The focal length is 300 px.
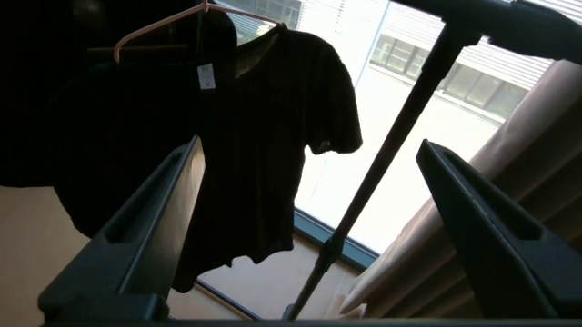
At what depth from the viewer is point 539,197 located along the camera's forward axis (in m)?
0.578

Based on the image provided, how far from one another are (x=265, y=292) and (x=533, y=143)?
3.269 feet

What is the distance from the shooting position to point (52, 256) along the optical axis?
109.7 centimetres

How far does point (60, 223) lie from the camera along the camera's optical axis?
3.882 ft

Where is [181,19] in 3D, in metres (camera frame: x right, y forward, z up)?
(-0.181, 0.484, 0.241)

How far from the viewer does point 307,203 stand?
1503 millimetres

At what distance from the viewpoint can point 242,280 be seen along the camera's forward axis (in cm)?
117.4

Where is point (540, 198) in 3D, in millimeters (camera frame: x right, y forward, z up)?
(496, 579, -68)

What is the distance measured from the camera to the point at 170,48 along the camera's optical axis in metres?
0.501

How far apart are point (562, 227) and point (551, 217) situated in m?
0.036

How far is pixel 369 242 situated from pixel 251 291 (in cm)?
60.2

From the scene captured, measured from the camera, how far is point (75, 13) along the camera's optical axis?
1.518ft

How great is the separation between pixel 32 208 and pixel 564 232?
174.2cm

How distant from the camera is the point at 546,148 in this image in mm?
518

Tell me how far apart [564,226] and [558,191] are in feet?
0.304

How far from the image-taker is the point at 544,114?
0.493 metres

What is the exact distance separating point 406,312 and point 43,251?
4.500 feet

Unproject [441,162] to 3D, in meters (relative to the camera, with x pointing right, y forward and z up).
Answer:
(0.059, 0.114, 0.001)
